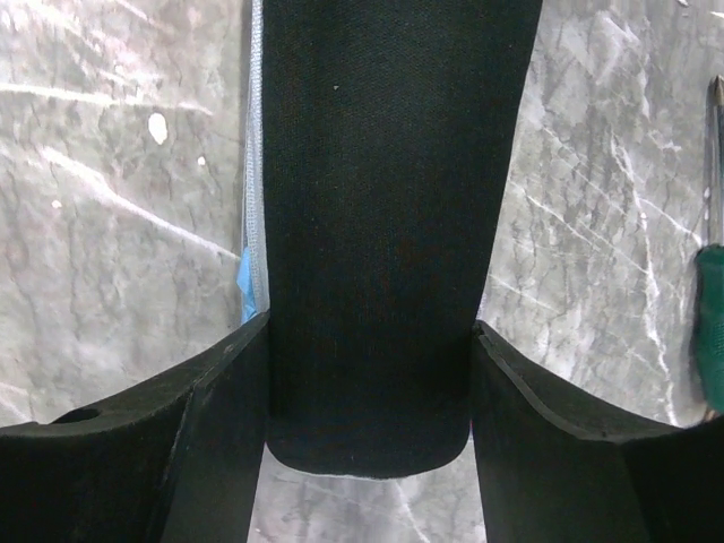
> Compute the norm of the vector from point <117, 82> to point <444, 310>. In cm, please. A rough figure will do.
Roughly 12 cm.
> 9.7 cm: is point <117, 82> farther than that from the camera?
yes
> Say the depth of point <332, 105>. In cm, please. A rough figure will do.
Point <332, 105> sits about 12 cm away.
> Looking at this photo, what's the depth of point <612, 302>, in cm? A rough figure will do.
The camera is 22 cm from point <612, 302>.
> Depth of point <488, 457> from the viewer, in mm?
116 mm.
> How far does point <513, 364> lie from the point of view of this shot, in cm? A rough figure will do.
The depth is 10 cm.
